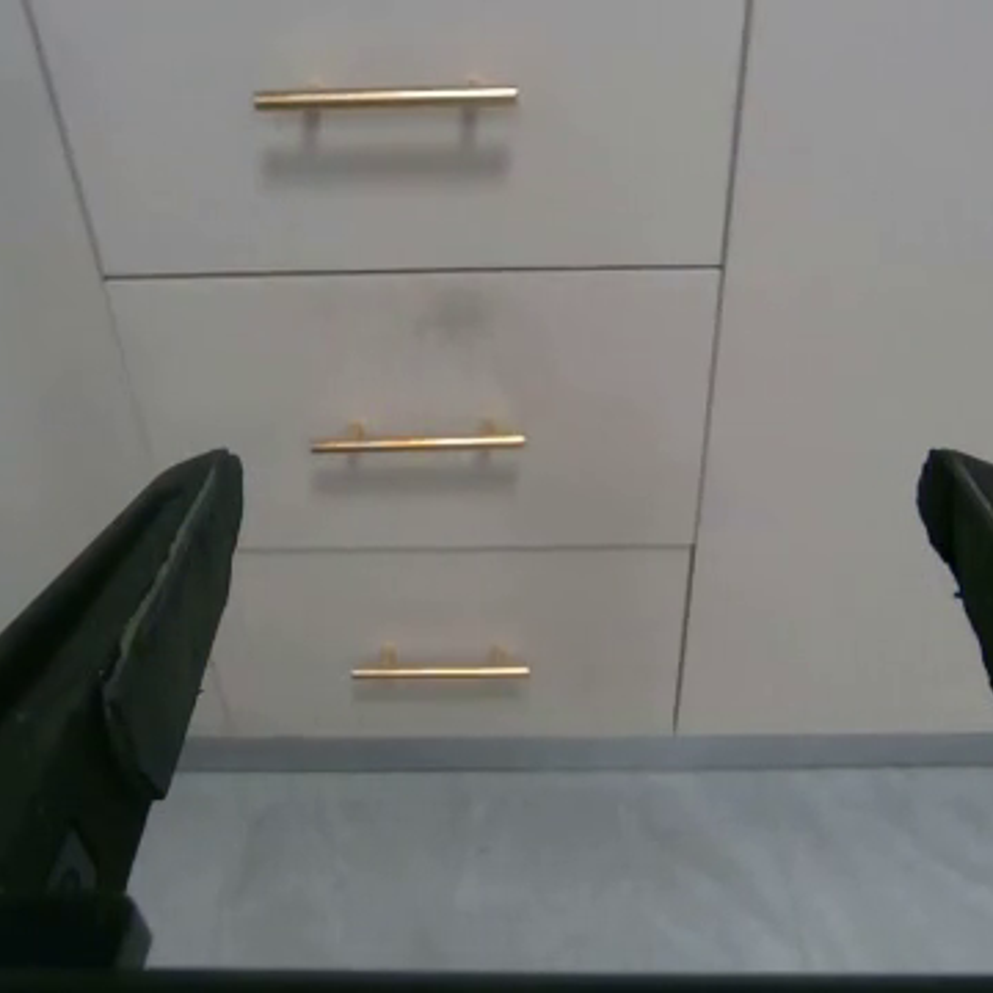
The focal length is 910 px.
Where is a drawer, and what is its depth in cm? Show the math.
Pixel: (569, 177)
Edges: (70, 136), (729, 136)
Size in the image = 729 − 70 = 659 px
Actual size ≈ 38.7 cm
Distance from the camera = focal length × actual size / size in the image = 910 × 38.7 / 659 = 53.4 cm
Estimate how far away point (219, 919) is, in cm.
77.7
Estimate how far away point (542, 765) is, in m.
0.880
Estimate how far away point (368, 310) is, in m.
0.589
